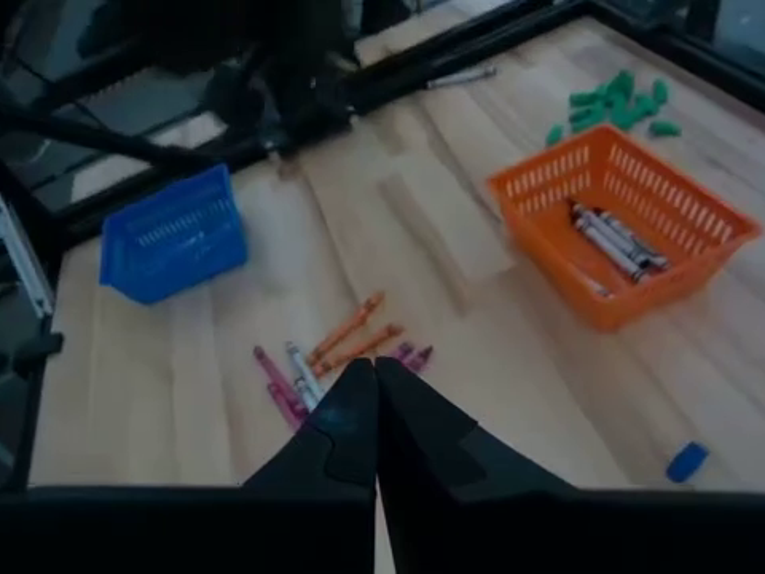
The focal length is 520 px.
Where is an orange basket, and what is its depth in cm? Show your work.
Position in the image: (600, 169)
Edges: (556, 146), (689, 292)
Apparent size = √((689 − 556)² + (292 − 146)²) = 197 px
Physical size ≈ 15.1 cm
Depth = focal length × physical size / apparent size = 520 × 15.1 / 197 = 39.9 cm
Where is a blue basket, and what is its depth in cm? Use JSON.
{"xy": [176, 233], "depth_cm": 60.5}
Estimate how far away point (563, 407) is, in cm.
34.9
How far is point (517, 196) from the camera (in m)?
0.439
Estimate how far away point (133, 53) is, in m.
0.928
